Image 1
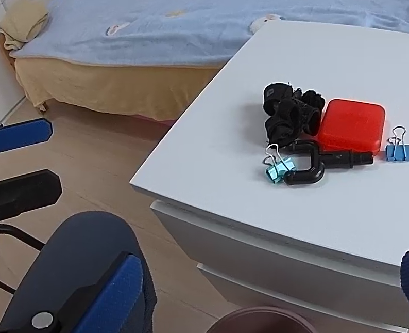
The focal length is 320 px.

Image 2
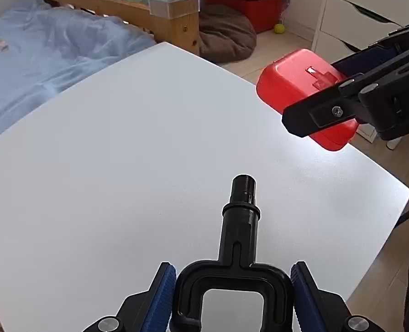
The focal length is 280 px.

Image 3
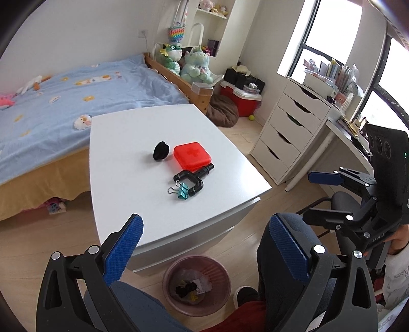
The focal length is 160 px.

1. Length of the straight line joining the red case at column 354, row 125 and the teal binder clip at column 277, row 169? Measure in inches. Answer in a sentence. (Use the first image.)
The segment joining the red case at column 354, row 125 and the teal binder clip at column 277, row 169 has a length of 3.4 inches.
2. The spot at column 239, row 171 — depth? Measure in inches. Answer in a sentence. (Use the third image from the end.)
Relative to the camera, the spot at column 239, row 171 sits at a depth of 12.2 inches.
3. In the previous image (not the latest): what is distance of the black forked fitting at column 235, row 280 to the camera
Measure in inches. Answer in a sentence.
The camera sees the black forked fitting at column 235, row 280 at a depth of 4.3 inches.
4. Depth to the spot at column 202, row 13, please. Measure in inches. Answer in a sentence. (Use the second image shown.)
The camera is separated from the spot at column 202, row 13 by 56.3 inches.
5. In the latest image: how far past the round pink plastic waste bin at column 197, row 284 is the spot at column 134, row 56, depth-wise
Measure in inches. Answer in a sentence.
The camera's distance to the spot at column 134, row 56 is greater than its distance to the round pink plastic waste bin at column 197, row 284 by 23.1 inches.
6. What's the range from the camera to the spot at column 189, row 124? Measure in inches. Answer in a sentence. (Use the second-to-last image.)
In camera coordinates, the spot at column 189, row 124 has a depth of 10.8 inches.
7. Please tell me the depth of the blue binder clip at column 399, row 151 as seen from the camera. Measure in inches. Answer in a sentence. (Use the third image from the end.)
By my estimate, the blue binder clip at column 399, row 151 is 10.0 inches from the camera.
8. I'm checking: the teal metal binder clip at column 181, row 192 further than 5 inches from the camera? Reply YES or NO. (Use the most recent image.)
YES
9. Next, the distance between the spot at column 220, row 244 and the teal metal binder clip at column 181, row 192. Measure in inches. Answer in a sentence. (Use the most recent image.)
The actual distance between the spot at column 220, row 244 and the teal metal binder clip at column 181, row 192 is close to 21.6 inches.
